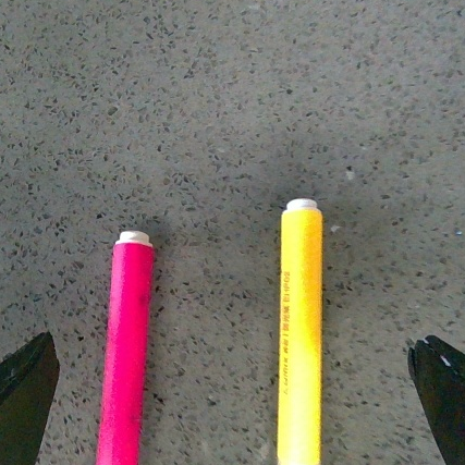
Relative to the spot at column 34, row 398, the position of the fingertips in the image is higher.
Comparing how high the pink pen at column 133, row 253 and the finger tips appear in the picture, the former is higher.
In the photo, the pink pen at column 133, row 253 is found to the left of the gripper.
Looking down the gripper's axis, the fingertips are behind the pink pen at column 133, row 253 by 62 mm.
